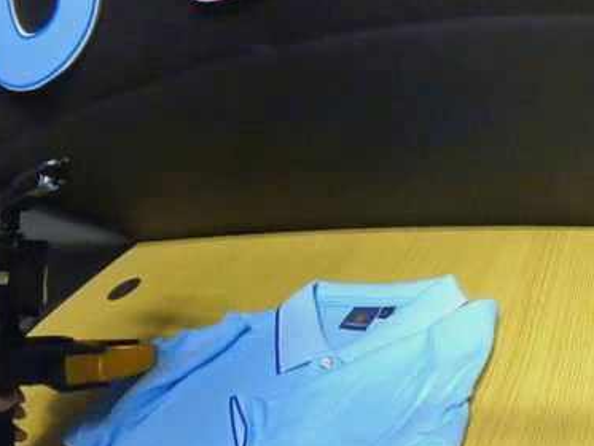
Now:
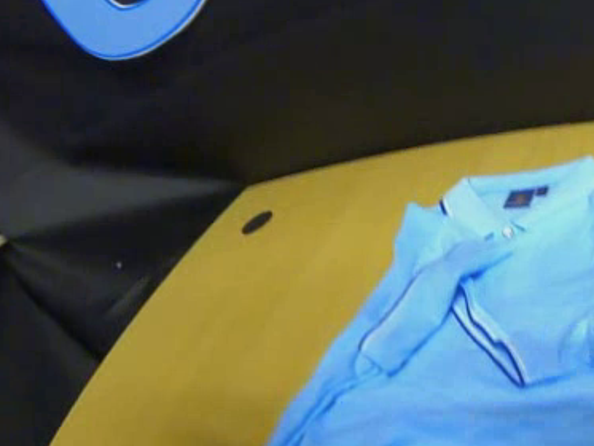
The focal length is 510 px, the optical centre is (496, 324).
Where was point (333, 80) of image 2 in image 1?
[204, 144]
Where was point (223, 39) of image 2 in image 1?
[108, 82]
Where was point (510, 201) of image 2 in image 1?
[349, 320]
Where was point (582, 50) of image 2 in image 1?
[468, 134]
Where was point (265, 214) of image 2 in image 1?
[133, 281]
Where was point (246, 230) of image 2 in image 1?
[111, 295]
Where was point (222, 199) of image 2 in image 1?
[107, 254]
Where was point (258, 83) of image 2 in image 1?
[135, 137]
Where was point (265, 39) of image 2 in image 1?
[142, 89]
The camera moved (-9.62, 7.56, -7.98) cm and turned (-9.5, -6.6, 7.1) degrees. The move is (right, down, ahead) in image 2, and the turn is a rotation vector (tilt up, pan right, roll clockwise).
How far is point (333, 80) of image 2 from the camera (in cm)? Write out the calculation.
In image 1: (204, 144)
Lens distortion: too large to triangulate
Depth by eye ≈ 53.0 cm
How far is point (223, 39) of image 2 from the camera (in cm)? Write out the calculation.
In image 1: (108, 82)
Lens distortion: too large to triangulate
Depth by eye ≈ 45.0 cm
